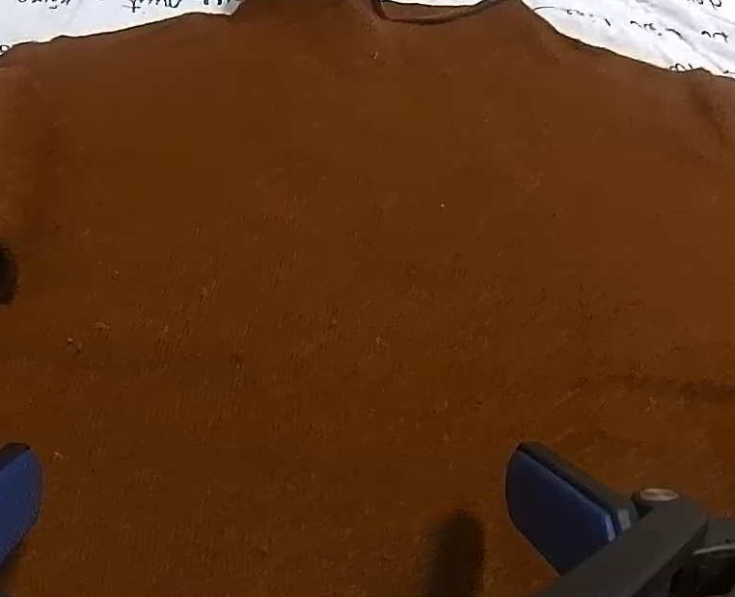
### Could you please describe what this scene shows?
A brown knit garment is spread out flat, filling most of the view, with white material bearing dark handwriting-like lettering visible along the top. Gripper fingers with blue pads reach in from the bottom corners, and a few dark shadows fall on the fabric.

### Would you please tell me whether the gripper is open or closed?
It is open.

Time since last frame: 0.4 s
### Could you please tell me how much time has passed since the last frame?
It has been 0.4 seconds since the last frame.

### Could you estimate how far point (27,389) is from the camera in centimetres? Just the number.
18.3

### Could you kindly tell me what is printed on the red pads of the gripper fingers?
The pads are blue, not red.

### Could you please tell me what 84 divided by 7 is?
84 divided by 7 is 12.

